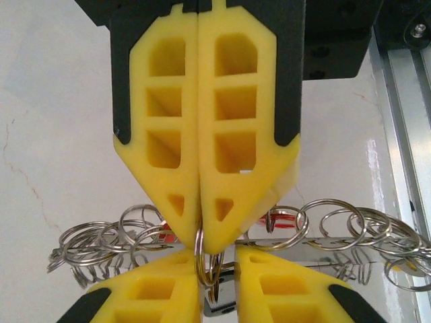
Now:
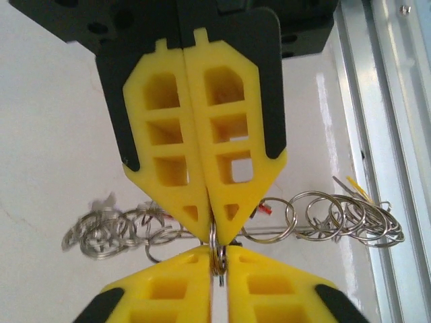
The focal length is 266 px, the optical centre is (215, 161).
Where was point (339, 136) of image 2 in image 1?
[383, 182]
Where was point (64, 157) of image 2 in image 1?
[107, 173]
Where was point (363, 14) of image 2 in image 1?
[412, 64]
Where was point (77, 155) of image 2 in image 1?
[118, 172]
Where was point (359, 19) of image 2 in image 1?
[408, 68]
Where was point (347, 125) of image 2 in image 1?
[393, 171]
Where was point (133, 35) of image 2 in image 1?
moved
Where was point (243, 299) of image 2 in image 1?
on the gripper
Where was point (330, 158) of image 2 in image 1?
[373, 204]
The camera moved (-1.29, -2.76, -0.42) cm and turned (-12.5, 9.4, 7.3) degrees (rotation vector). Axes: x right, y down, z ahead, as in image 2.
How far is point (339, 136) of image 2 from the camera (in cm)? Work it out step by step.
In image 1: (383, 182)
Lens distortion: small
Without the rotation = (383, 182) rotated by (12.5, -9.4, -7.3) degrees = (327, 107)
Shift in y = 107 - 136 = -29 px
Pixels from centre = 107 - 161 = -54 px
Depth = (focal length * move down - pixels from centre * move ahead) / shift = (266 * (-2.76) - (-54) * (-0.42)) / (-29) = (-734.16 - 22.68) / (-29) = -756.84 / (-29) = 26.1 cm
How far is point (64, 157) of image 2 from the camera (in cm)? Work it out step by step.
In image 1: (107, 173)
Lens distortion: small
Without the rotation = (107, 173) rotated by (12.5, -9.4, -7.3) degrees = (50, 131)
Shift in y = 131 - 157 = -26 px
Pixels from centre = 131 - 161 = -30 px
Depth = (focal length * move down - pixels from centre * move ahead) / shift = (266 * (-2.76) - (-30) * (-0.42)) / (-26) = (-734.16 - 12.6) / (-26) = -746.76 / (-26) = 28.7 cm
